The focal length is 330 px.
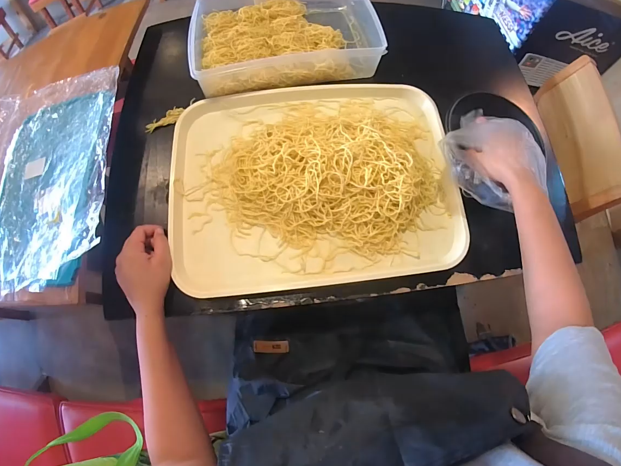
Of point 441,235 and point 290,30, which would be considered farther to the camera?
point 290,30

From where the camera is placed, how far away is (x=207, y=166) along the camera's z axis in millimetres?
466

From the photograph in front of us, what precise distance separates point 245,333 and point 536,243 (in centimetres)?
48.1

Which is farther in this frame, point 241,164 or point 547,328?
point 241,164

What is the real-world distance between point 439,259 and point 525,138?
206mm

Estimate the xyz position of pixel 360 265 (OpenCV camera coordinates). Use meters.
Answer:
(0.065, 0.043, 0.434)

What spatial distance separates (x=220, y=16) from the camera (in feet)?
1.669

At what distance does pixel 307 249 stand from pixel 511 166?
0.282 meters

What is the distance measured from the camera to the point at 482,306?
3.618 ft

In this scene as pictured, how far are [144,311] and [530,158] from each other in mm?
510

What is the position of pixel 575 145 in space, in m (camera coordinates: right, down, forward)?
(0.562, -0.202, 0.535)

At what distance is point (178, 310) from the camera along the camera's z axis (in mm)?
426

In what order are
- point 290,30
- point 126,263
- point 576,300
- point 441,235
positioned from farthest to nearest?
1. point 290,30
2. point 441,235
3. point 126,263
4. point 576,300

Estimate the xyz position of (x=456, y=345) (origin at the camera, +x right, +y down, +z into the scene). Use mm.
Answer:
(252, 196, 518)

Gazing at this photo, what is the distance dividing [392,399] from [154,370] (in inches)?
10.87

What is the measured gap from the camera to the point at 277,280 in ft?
1.402

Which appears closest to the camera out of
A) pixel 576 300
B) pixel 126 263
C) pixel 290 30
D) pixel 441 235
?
pixel 576 300

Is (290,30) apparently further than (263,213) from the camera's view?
Yes

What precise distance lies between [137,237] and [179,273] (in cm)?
7.6

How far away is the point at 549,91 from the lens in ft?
1.968

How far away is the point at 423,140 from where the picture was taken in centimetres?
48.5

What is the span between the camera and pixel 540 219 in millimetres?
320

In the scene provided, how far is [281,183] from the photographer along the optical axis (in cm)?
42.5
